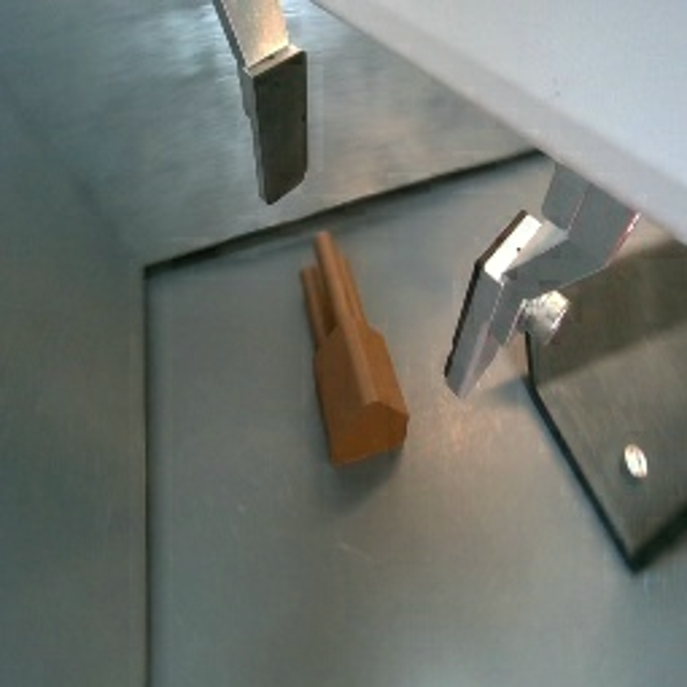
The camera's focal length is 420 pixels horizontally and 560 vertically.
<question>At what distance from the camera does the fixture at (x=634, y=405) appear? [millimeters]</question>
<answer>The depth is 221 mm.</answer>
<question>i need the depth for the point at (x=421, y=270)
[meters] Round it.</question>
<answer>0.28 m, roughly.</answer>
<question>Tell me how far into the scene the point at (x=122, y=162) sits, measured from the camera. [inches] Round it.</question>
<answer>11 in.</answer>
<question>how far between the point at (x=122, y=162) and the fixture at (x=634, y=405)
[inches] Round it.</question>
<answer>My estimate is 13 in.</answer>
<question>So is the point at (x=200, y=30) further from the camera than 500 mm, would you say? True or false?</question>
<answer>false</answer>
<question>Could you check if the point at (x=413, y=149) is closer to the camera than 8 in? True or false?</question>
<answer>false</answer>
